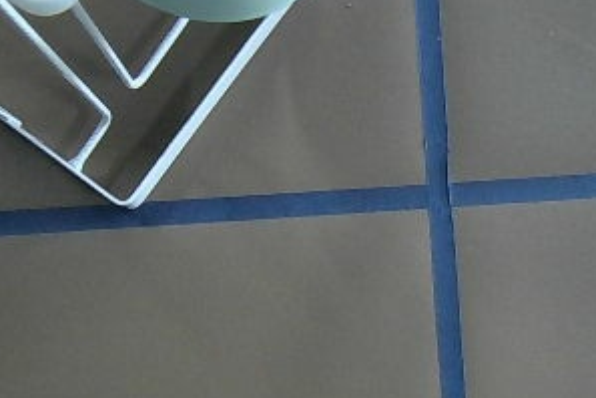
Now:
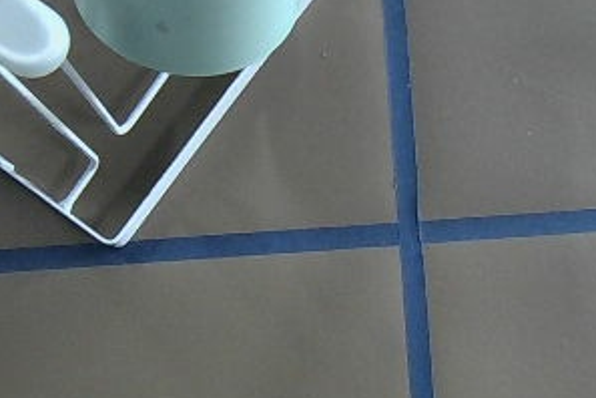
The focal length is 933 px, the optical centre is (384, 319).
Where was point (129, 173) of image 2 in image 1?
[143, 131]
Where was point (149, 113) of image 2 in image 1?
[165, 65]
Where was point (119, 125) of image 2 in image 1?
[133, 78]
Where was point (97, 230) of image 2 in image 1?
[109, 190]
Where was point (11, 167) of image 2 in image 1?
[17, 123]
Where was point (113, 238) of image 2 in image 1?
[126, 199]
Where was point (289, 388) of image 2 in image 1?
[312, 359]
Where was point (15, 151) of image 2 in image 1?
[21, 106]
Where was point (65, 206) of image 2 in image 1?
[75, 164]
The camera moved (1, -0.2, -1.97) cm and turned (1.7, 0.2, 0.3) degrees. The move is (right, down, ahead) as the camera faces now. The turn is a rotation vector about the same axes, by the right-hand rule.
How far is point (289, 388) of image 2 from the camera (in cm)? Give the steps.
In image 1: (312, 359)
Lens distortion: small
With the camera's turn undone = (312, 359) rotated by (-1.7, -0.2, -0.3) degrees = (309, 387)
Parallax in x = 309 - 289 = 20 px
Pixels from centre = 309 - 384 = -75 px
Depth = (focal length * move right - pixels from centre * move ahead) / parallax = (933 * 1 - (-75) * (-1.97)) / 20 = (933 - 147.75) / 20 = 785.25 / 20 = 39.3 cm
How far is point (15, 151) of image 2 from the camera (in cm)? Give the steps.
In image 1: (21, 106)
Lens distortion: small
With the camera's turn undone = (21, 106) rotated by (-1.7, -0.2, -0.3) degrees = (19, 137)
Parallax in y = 137 - 151 = -14 px
Pixels from centre = 137 - 319 = -182 px
Depth = (focal length * move down - pixels from centre * move ahead) / parallax = (933 * (-0.2) - (-182) * (-1.97)) / (-14) = (-186.6 - 358.54) / (-14) = -545.14 / (-14) = 38.9 cm
